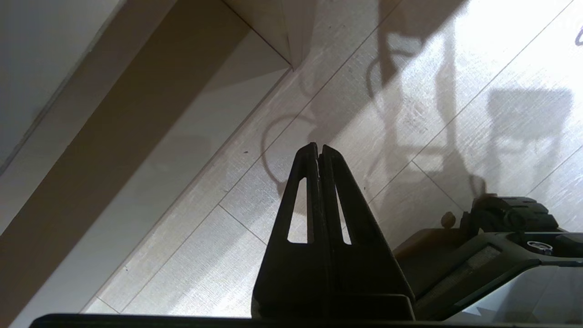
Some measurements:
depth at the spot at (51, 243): 49.3 centimetres
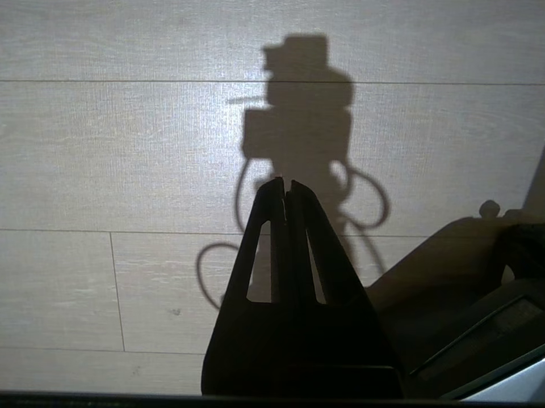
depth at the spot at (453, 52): 44.2 centimetres
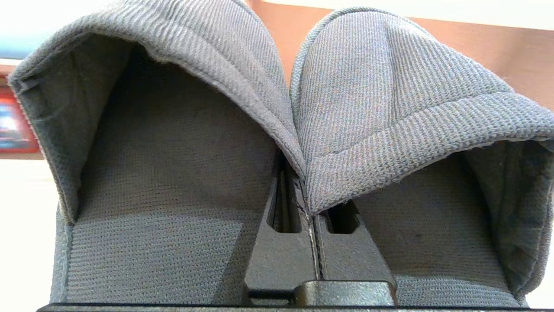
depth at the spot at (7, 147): 86.3 centimetres
